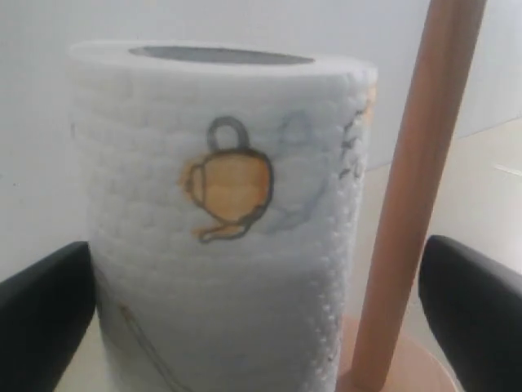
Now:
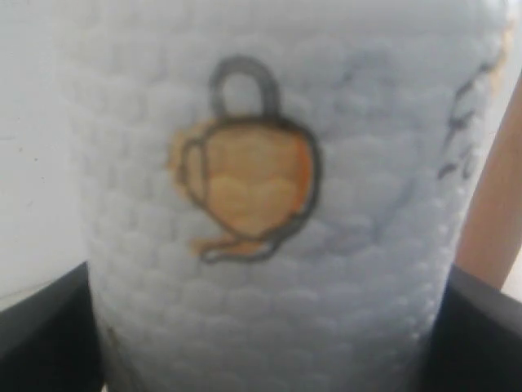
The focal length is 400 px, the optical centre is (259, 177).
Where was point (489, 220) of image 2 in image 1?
[398, 210]
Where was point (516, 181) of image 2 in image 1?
[414, 177]
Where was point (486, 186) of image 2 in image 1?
[393, 183]
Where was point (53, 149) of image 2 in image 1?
[30, 173]
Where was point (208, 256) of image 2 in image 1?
moved
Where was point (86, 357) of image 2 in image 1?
on the gripper
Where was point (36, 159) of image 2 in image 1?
[15, 183]
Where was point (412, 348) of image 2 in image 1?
on the gripper
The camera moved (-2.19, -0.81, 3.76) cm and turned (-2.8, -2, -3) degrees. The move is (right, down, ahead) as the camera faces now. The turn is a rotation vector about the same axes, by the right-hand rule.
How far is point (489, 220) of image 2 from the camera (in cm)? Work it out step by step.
Same point in image 1: (398, 210)
Lens distortion: small
Without the rotation = (398, 210) rotated by (2.8, 2, 3) degrees = (412, 198)
Disparity in x = 412 − 489 = -77 px
Pixels from centre = 412 − 259 = 153 px
Depth = (focal length × move right − pixels from centre × move ahead) ÷ disparity = (400 × (-2.19) − 153 × 3.76) ÷ (-77) = (-876 − 575.28) ÷ (-77) = -1451.28 ÷ (-77) = 18.8 cm
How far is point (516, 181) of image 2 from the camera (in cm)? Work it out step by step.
Same point in image 1: (414, 177)
Lens distortion: small
Without the rotation = (414, 177) rotated by (2.8, 2, 3) degrees = (431, 166)
Disparity in x = 431 − 516 = -85 px
Pixels from centre = 431 − 259 = 172 px
Depth = (focal length × move right − pixels from centre × move ahead) ÷ disparity = (400 × (-2.19) − 172 × 3.76) ÷ (-85) = (-876 − 646.72) ÷ (-85) = -1522.72 ÷ (-85) = 17.9 cm
